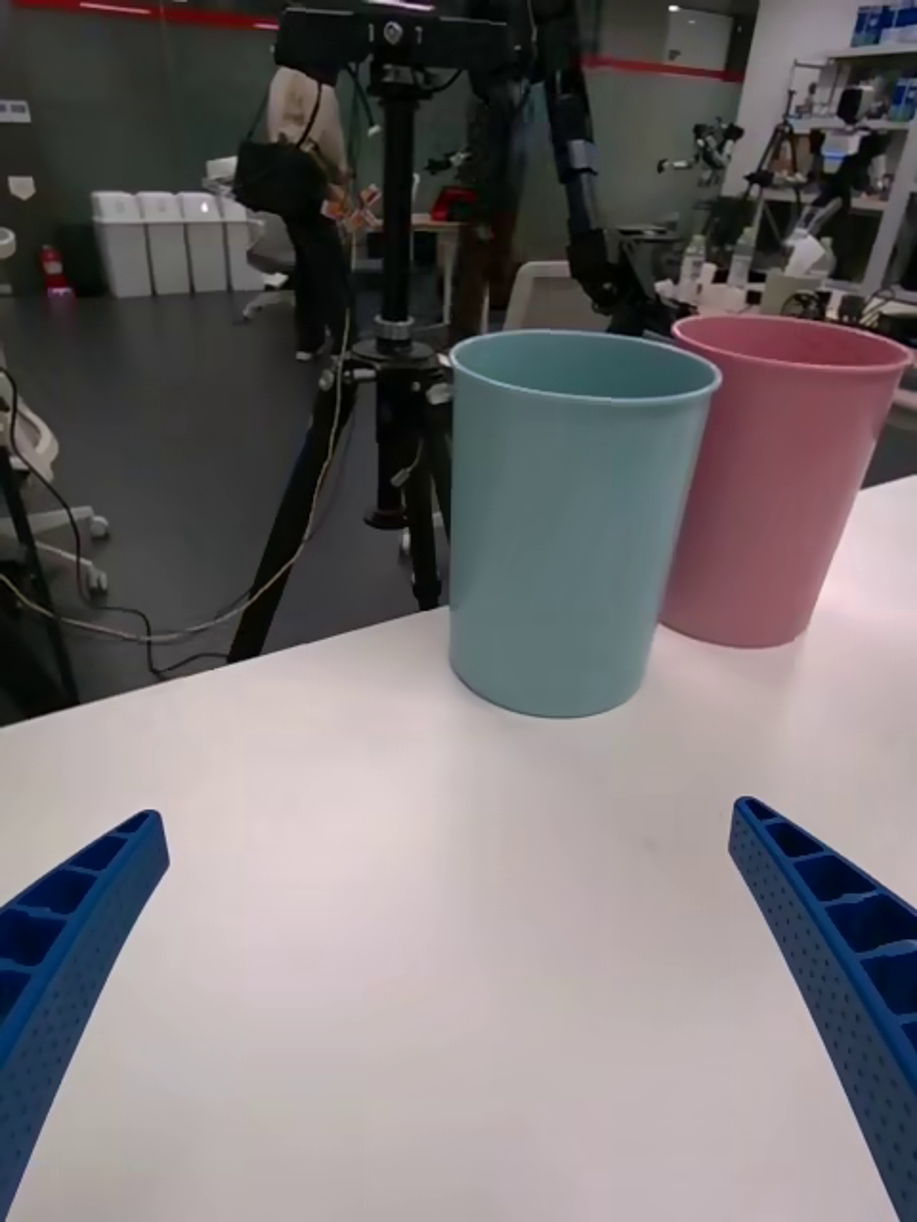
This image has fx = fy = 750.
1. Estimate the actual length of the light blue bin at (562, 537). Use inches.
10.5 in
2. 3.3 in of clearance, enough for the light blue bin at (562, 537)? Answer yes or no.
No
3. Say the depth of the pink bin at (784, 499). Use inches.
20.7 in
